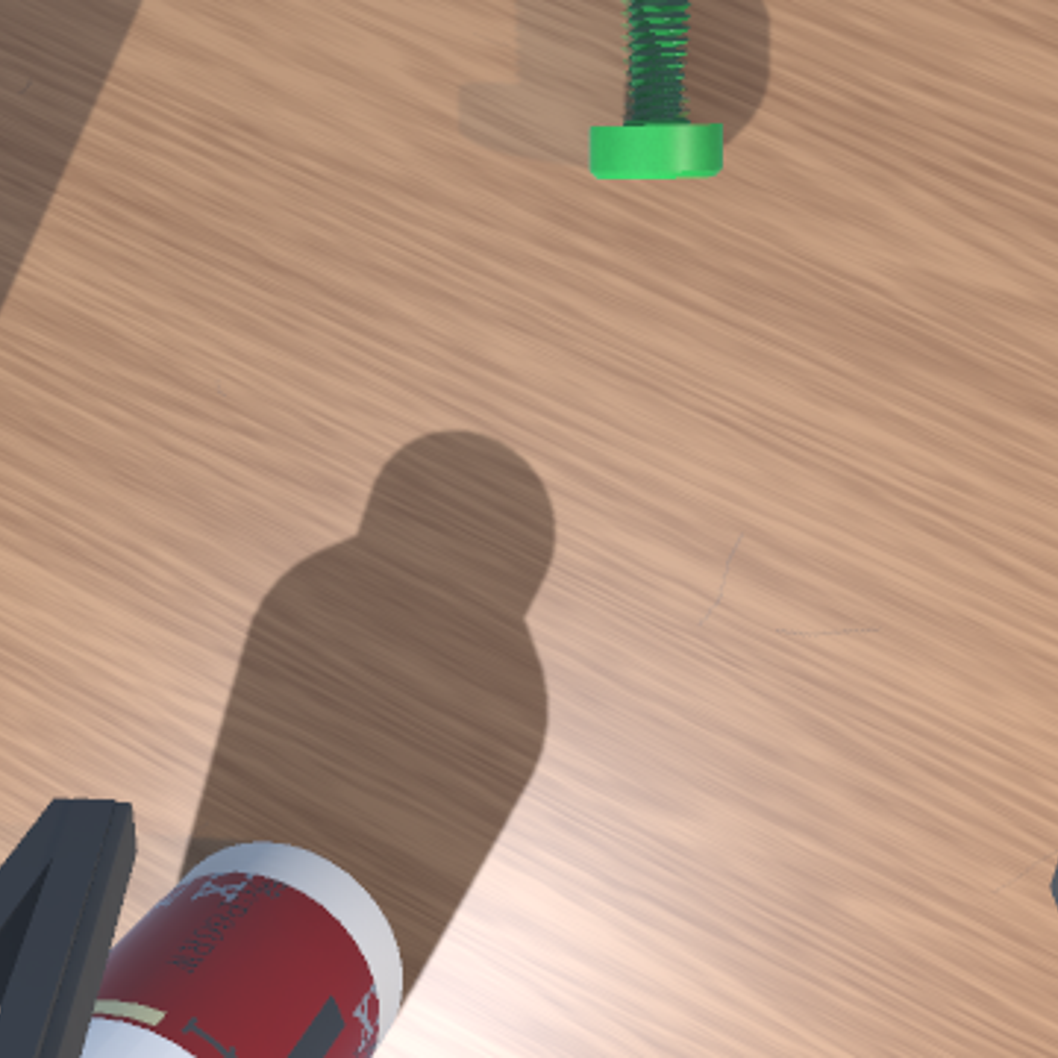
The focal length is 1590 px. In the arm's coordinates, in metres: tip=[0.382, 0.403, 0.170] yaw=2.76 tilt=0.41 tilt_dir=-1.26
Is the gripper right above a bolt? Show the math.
Bolt: pixel (656, 104)
Where the gripper would land: (805, 410)
Error right in the image ≈ -0.028 m
Error up in the image ≈ 0.052 m
Image right, in the arm's axes = (cos(yaw), sin(yaw)) = (cos(2.76), sin(2.76)) = (-0.928, 0.372)
Image up, in the arm's axes = (-sin(yaw), cos(yaw)) = (-0.372, -0.928)
Move = error right · image right + error up · image up = -0.028 · (-0.928, 0.372) + 0.052 · (-0.372, -0.928) = (0.007, -0.059) m
New position = tip + move = (0.382, 0.403) + (0.007, -0.059) = (0.389, 0.344) m
Distance to move = √(0.007² + (-0.059)²) = 0.059 m
Lined up (within 0.02 m)? 0.059 ≥ 0.02, so no
